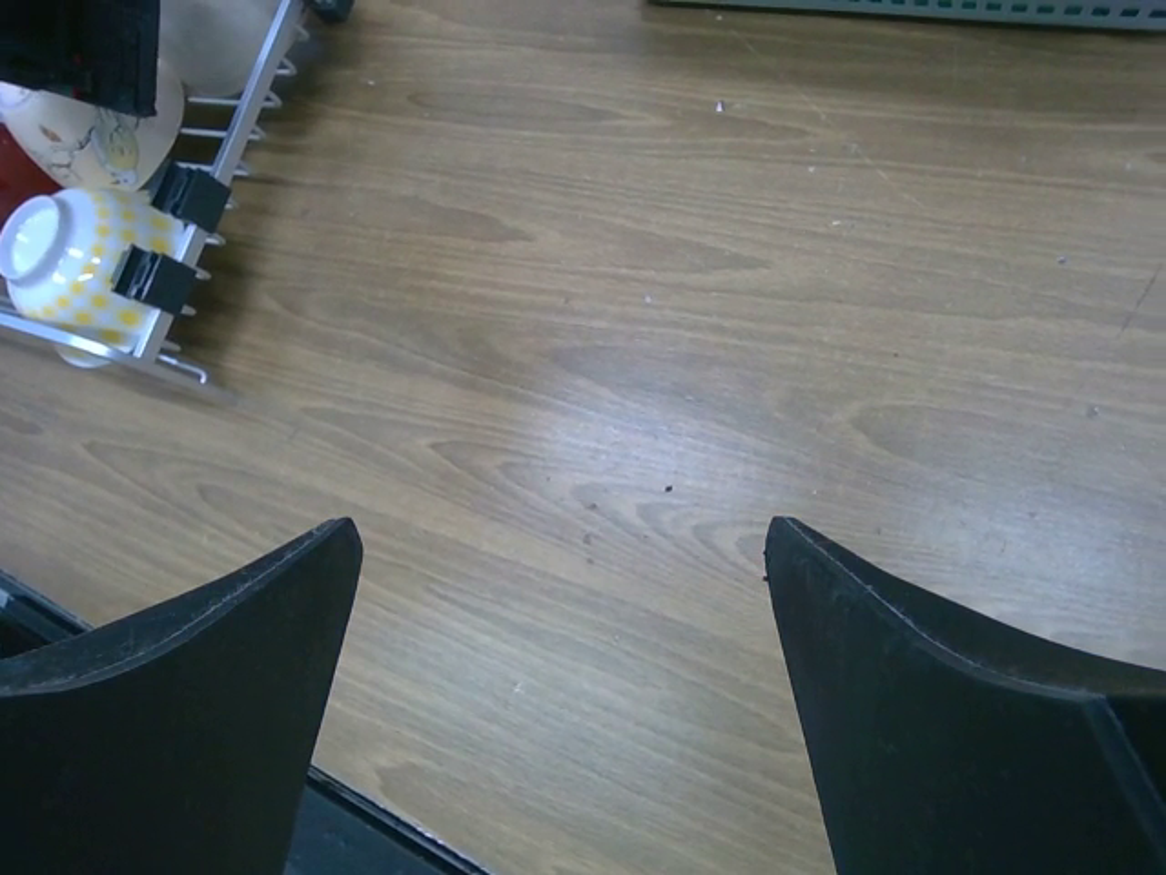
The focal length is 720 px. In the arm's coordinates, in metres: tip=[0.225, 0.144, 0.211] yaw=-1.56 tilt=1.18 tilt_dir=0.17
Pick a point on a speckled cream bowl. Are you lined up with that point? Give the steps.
Speckled cream bowl: pixel (66, 237)
Where the gripper would land if lowered vertically: (730, 593)
Error right in the picture ≈ -0.347 m
Error up in the picture ≈ 0.203 m
Picture right, in the arm's axes = (cos(yaw), sin(yaw)) = (cos(-1.56), sin(-1.56)) = (0.011, -1.000)
Picture up, in the arm's axes = (-sin(yaw), cos(yaw)) = (1.000, 0.011)
Move = error right × picture right + error up × picture up = -0.347 × (0.011, -1.000) + 0.203 × (1.000, 0.011) = (0.199, 0.349) m
New position = tip + move = (0.225, 0.144) + (0.199, 0.349) = (0.424, 0.493) m
Distance to move = √(0.199² + 0.349²) = 0.402 m
Lined up (within 0.02 m)? 0.402 ≥ 0.02, so no
